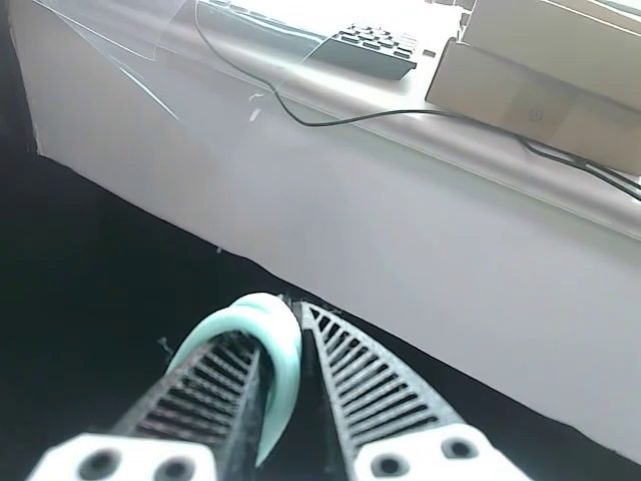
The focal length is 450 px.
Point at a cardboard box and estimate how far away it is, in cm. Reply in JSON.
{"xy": [477, 84], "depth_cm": 35.4}
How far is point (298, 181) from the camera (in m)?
0.48
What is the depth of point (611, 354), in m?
0.41
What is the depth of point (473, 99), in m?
0.36
